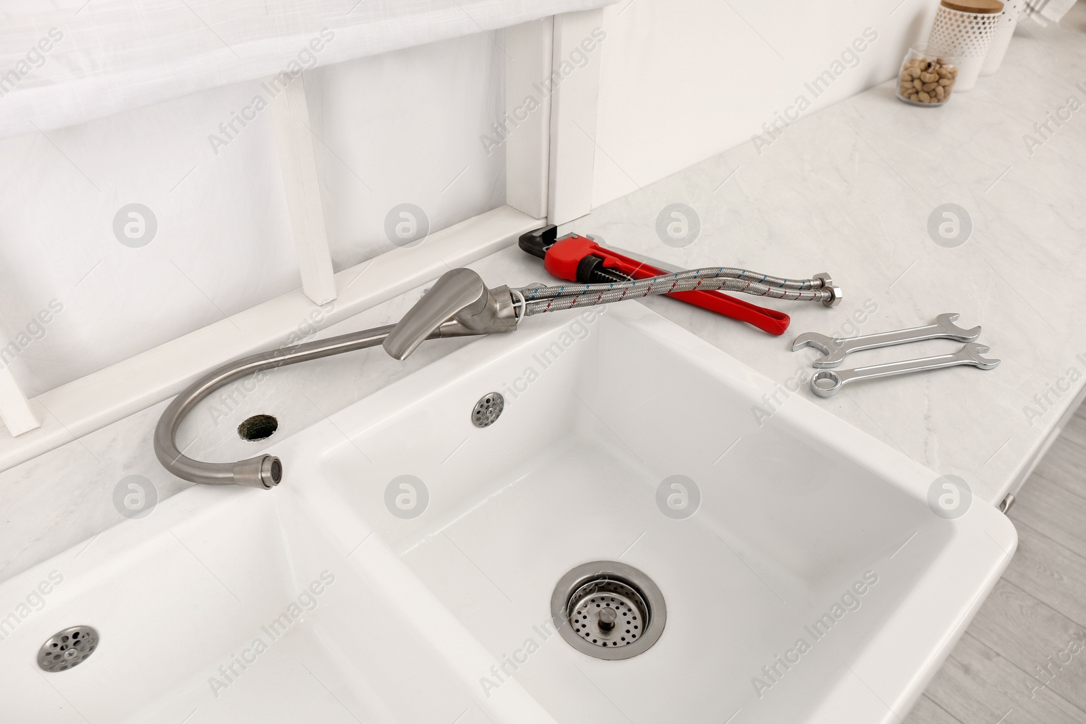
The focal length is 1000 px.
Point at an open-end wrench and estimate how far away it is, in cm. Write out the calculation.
Position in the image: (901, 368)
Endpoints: (812, 383), (996, 359)
Span in pixels = sqrt((996 - 812)^2 + (383 - 359)^2) = 186 px
Physical span: about 18.9 cm
Depth = focal length * physical span / span in pixels = 1000 * 18.9 / 186 = 101.6 cm
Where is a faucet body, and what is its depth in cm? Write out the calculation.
Position in the image: (399, 340)
Endpoints: (157, 457), (506, 288)
Span in pixels = sqrt((506 - 157)^2 + (457 - 288)^2) = 388 px
Physical span: about 35.4 cm
Depth = focal length * physical span / span in pixels = 1000 * 35.4 / 388 = 91.2 cm
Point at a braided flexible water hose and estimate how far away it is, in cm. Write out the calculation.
Position in the image: (670, 287)
Endpoints: (520, 293), (822, 282)
Span in pixels = sqrt((822 - 520)^2 + (293 - 282)^2) = 302 px
Physical span: about 31.4 cm
Depth = focal length * physical span / span in pixels = 1000 * 31.4 / 302 = 104.0 cm
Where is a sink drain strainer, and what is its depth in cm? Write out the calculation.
Position in the image: (608, 610)
Endpoints: (551, 596), (664, 623)
Span in pixels = sqrt((664 - 551)^2 + (623 - 596)^2) = 116 px
Physical span: about 11.5 cm
Depth = focal length * physical span / span in pixels = 1000 * 11.5 / 116 = 99.1 cm
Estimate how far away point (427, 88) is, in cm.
106.8
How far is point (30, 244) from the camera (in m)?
0.86
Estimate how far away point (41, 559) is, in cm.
81.0
